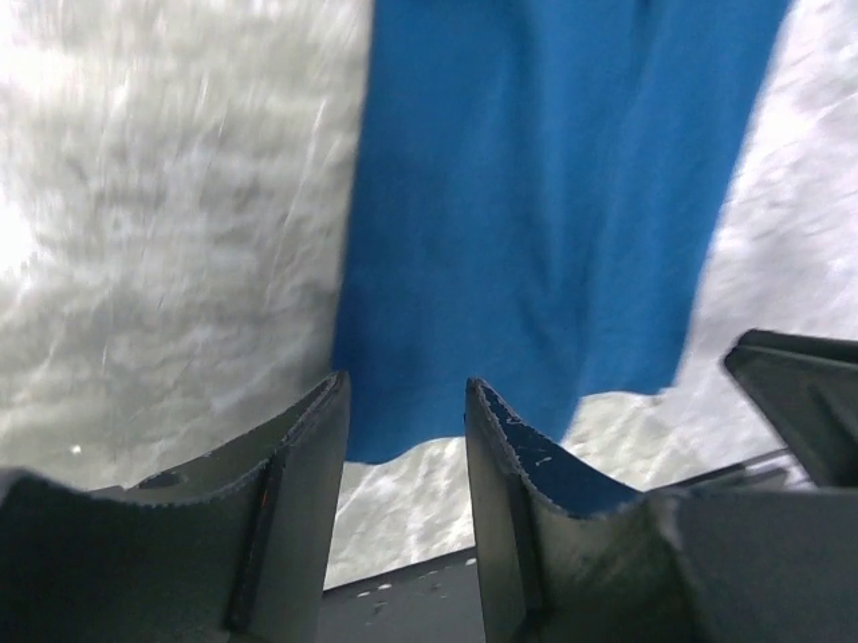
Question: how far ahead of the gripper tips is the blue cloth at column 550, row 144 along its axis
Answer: About 3.6in.

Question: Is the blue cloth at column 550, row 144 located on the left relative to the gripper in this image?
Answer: Nope.

